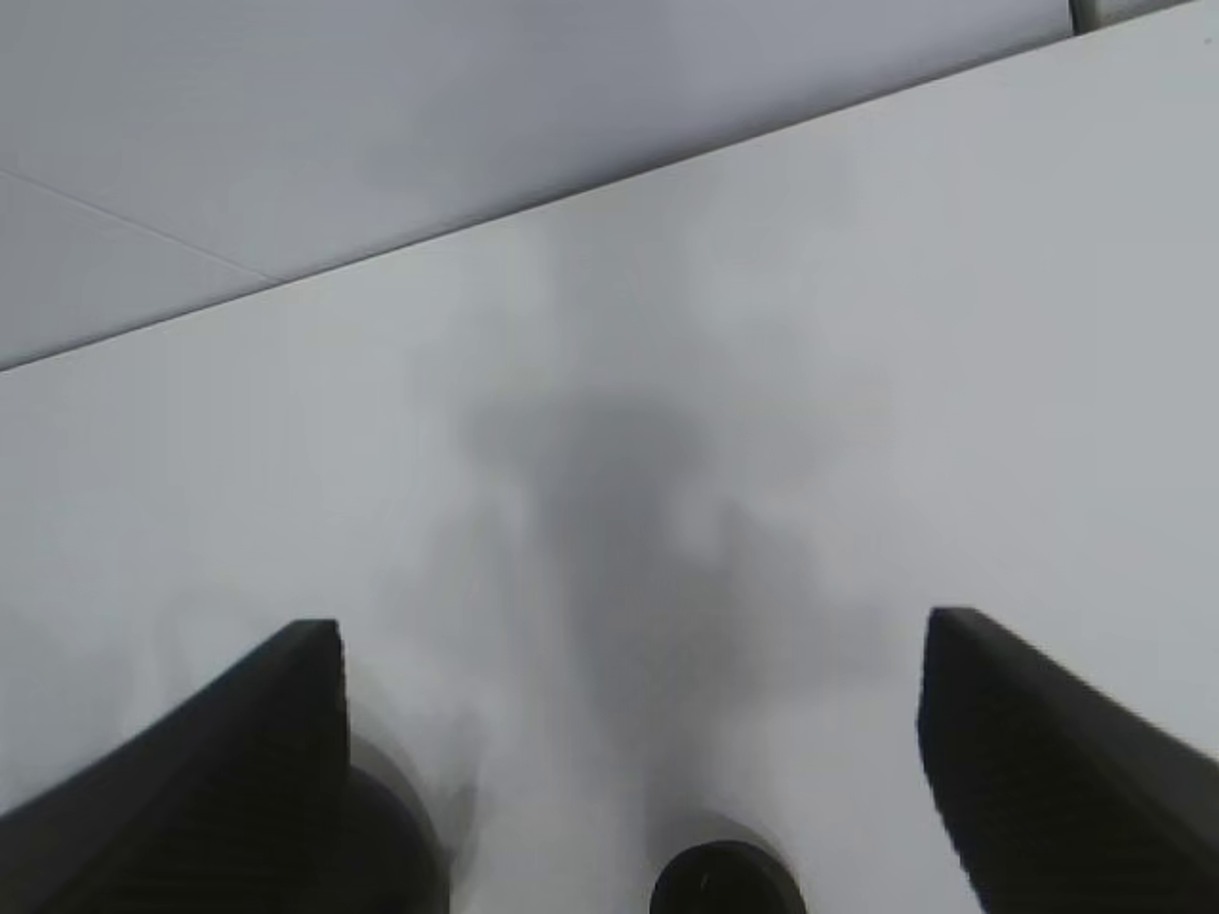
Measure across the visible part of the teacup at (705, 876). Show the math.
Real size ≈ 4.7 cm
Edge pixels: (659, 876), (791, 876)
Apparent size = 791 - 659 = 132 px
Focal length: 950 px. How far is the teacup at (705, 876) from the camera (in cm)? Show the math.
Distance = focal length * real size / apparent size = 950 * 4.7 / 132 = 33.8 cm
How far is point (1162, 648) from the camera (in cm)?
30.6
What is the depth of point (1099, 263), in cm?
34.7
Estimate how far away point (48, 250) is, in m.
0.517
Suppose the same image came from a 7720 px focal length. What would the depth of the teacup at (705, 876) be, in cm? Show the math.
Distance = focal length * real size / apparent size = 7720 * 4.7 / 132 = 274.9 cm
